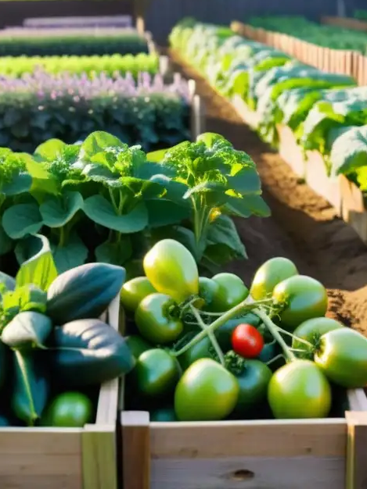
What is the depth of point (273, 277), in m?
2.545
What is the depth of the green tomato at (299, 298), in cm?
238.3
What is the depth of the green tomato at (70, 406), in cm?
194.8
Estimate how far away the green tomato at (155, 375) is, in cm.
214.8
